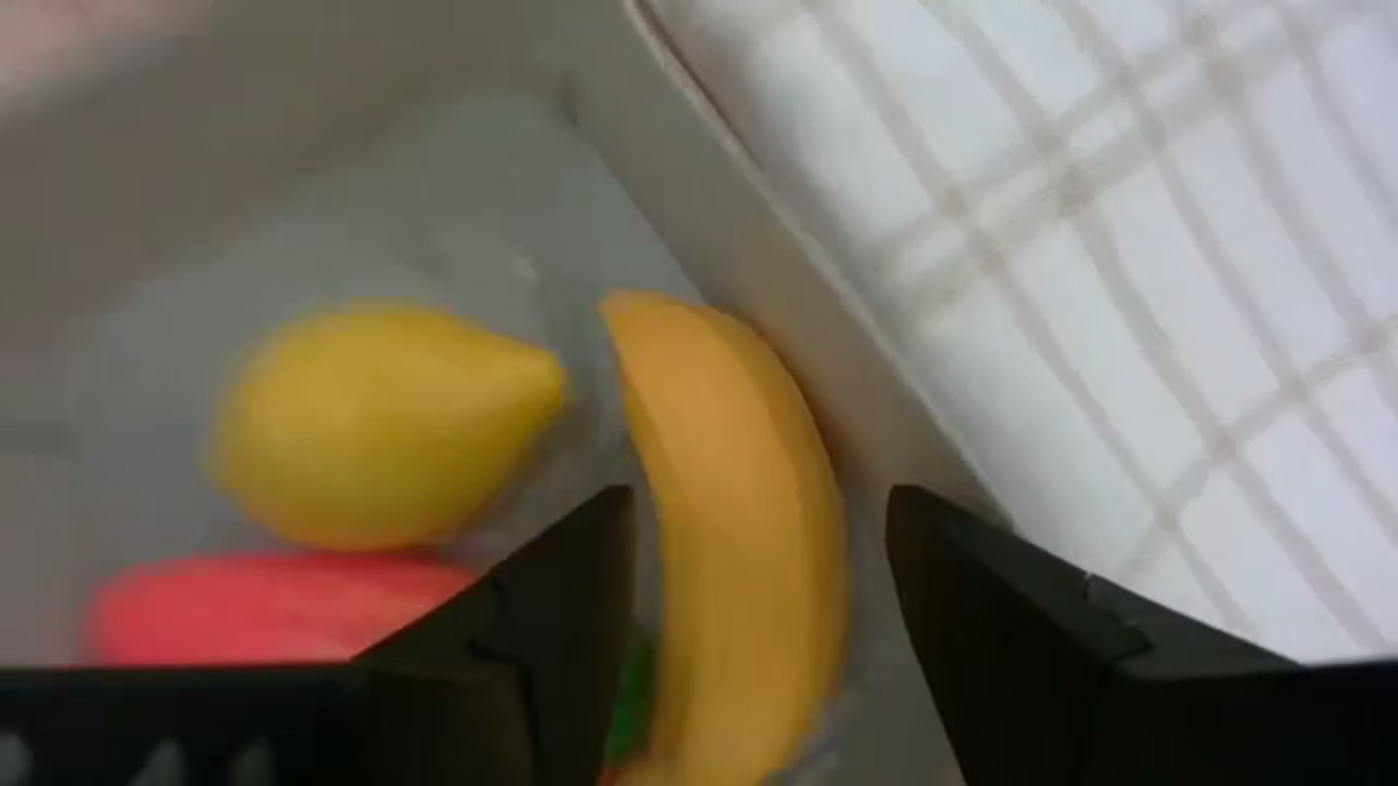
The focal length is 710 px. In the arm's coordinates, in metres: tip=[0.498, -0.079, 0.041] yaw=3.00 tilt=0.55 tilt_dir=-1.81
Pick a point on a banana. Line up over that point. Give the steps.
Banana: at (732, 514)
Going straight down, the gripper lands at: (765, 524)
Offset right in the picture ≈ -0.005 m
Offset up in the picture ≈ 0.002 m
Picture right, in the arm's axes = (cos(yaw), sin(yaw)) = (cos(3.00), sin(3.00)) = (-0.990, 0.141)
Picture up, in the arm's axes = (-sin(yaw), cos(yaw)) = (-0.141, -0.990)
Move = offset right · picture right + offset up · picture up = -0.005 · (-0.990, 0.141) + 0.002 · (-0.141, -0.990) = (0.005, -0.003) m
New position = tip + move = (0.498, -0.079) + (0.005, -0.003) = (0.503, -0.082) m
Length of the move = √(0.005² + (-0.003)²) = 0.006 m
Already lined up (within 0.02 m)? 0.006 < 0.02, so yes
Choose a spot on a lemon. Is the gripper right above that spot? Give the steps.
Lemon: at (385, 426)
Going straight down, the gripper lands at: (765, 524)
Offset right in the picture ≈ -0.060 m
Offset up in the picture ≈ 0.015 m
Picture right, in the arm's axes = (cos(yaw), sin(yaw)) = (cos(3.00), sin(3.00)) = (-0.990, 0.141)
Picture up, in the arm's axes = (-sin(yaw), cos(yaw)) = (-0.141, -0.990)
Move = offset right · picture right + offset up · picture up = -0.060 · (-0.990, 0.141) + 0.015 · (-0.141, -0.990) = (0.057, -0.023) m
New position = tip + move = (0.498, -0.079) + (0.057, -0.023) = (0.555, -0.102) m
Length of the move = √(0.057² + (-0.023)²) = 0.061 m
Lined up (within 0.02 m)? 0.061 ≥ 0.02, so no
